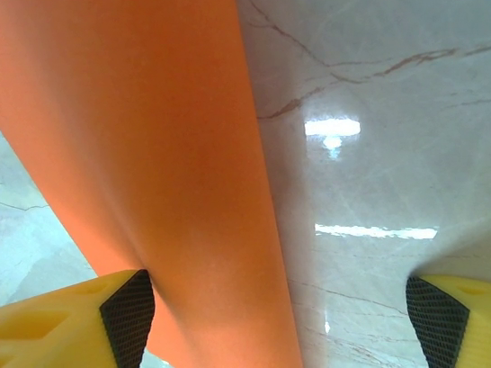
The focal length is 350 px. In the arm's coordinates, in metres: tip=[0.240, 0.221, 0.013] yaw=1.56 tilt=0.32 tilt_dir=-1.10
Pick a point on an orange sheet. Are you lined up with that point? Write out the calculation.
Orange sheet: pixel (125, 112)
Spot straight below the gripper: (288, 272)
Error right in the picture ~ -0.029 m
Error up in the picture ~ 0.052 m
Picture right, in the arm's axes = (cos(yaw), sin(yaw)) = (cos(1.56), sin(1.56)) = (0.011, 1.000)
Picture up, in the arm's axes = (-sin(yaw), cos(yaw)) = (-1.000, 0.011)
Move = error right * picture right + error up * picture up = -0.029 * (0.011, 1.000) + 0.052 * (-1.000, 0.011) = (-0.052, -0.028) m
New position = tip + move = (0.240, 0.221) + (-0.052, -0.028) = (0.188, 0.193) m
Length of the move = sqrt((-0.052)**2 + (-0.028)**2) = 0.059 m
Lined up (within 0.02 m)? 0.059 >= 0.02, so no
